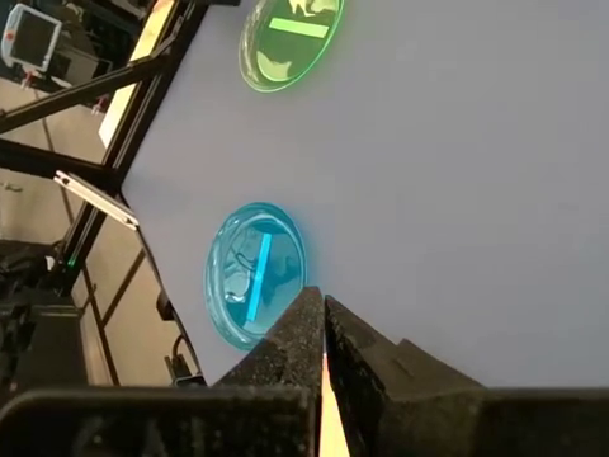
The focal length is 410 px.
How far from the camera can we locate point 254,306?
435mm

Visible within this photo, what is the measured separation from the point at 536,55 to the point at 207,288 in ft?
1.241

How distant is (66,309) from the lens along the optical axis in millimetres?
2649

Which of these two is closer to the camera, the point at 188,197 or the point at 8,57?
the point at 188,197

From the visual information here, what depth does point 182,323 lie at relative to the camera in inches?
20.34

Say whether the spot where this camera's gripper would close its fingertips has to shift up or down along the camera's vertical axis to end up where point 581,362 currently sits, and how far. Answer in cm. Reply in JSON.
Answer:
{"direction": "down", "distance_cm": 6.0}

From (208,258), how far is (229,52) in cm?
27.6

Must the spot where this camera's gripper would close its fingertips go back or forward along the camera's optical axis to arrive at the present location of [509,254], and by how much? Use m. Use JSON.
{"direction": "forward", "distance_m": 0.177}

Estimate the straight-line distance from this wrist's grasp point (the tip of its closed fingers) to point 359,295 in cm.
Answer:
25.4

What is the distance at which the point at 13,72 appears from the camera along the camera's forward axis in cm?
209.2

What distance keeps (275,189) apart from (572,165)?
26.4cm

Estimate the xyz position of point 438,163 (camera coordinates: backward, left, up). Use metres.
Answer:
(-0.329, -0.104, 0.051)

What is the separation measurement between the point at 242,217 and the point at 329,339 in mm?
377

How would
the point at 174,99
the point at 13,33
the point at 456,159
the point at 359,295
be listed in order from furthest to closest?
1. the point at 13,33
2. the point at 174,99
3. the point at 359,295
4. the point at 456,159

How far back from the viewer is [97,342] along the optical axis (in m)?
2.435

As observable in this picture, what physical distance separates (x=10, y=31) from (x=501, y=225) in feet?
8.263

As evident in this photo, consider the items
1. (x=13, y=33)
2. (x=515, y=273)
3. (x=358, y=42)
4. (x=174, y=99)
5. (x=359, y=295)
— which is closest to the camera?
(x=515, y=273)

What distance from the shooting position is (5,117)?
0.532 meters

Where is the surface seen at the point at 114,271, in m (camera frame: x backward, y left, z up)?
(-2.434, 1.166, -0.261)

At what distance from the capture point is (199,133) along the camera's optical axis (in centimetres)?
55.6

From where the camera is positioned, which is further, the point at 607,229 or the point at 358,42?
the point at 358,42

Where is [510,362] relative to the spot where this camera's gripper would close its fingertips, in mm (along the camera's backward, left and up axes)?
(-166, -131, -68)

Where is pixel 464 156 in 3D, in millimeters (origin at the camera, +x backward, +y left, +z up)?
(-317, -120, 54)

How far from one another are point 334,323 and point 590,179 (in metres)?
0.250

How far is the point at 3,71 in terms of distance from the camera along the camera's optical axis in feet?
6.765

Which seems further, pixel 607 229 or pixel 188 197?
pixel 188 197

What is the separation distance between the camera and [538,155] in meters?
0.285
